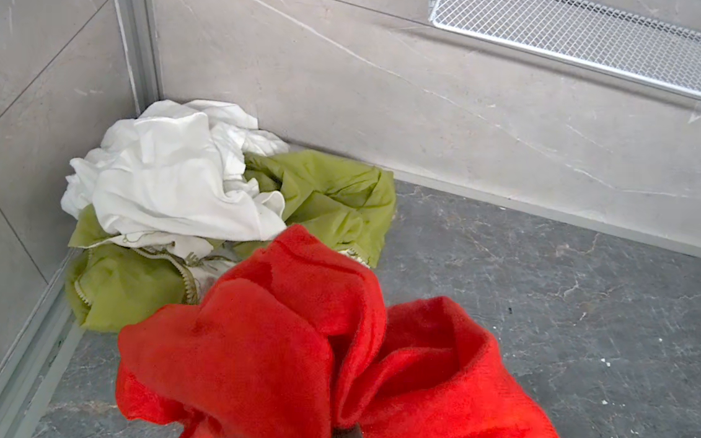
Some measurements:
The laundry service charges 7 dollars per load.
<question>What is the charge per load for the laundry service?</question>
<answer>7 dollars</answer>
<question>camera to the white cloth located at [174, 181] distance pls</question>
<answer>38.7 cm</answer>
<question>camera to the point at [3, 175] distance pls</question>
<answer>37.5 cm</answer>
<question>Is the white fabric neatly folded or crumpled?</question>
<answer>The white fabric is crumpled.</answer>
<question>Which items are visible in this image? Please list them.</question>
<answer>Red, white and green fabric items; metal mesh shelf</answer>
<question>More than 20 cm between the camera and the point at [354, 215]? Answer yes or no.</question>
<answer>yes</answer>
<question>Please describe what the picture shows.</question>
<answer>The picture shows several pieces of fabric near the corner of a space with a dark grey floor and light grey, marble-patterned walls.</answer>
